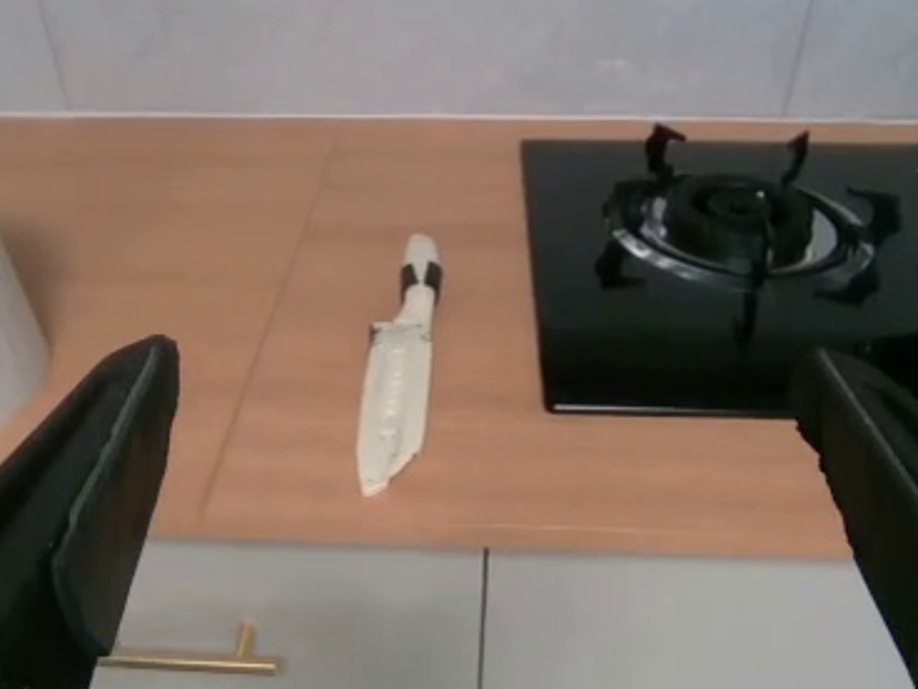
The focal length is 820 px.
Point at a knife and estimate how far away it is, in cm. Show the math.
Position in the image: (392, 425)
Edges: (368, 362), (430, 369)
Size in pixels = √((430 - 368)² + (369 - 362)²) = 62 px
Actual size ≈ 3.7 cm
Depth = focal length · actual size / size in pixels = 820 · 3.7 / 62 = 48.9 cm
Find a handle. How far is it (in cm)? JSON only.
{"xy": [203, 662], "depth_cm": 49.5}
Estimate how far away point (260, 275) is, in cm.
58.2
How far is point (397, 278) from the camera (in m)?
0.575
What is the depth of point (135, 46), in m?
0.829
